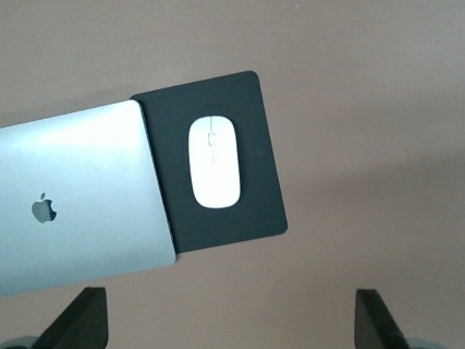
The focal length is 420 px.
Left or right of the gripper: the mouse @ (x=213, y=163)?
Left
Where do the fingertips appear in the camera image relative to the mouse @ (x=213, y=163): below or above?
Below
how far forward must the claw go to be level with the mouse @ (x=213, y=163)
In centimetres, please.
Roughly 34.7 centimetres
